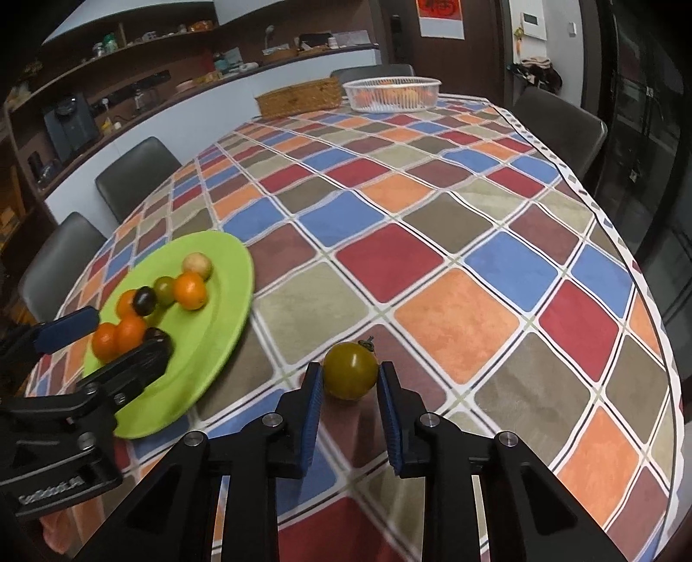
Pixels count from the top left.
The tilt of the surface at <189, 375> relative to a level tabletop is 21°.
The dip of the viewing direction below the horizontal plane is 47°.
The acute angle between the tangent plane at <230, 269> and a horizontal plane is 16°.
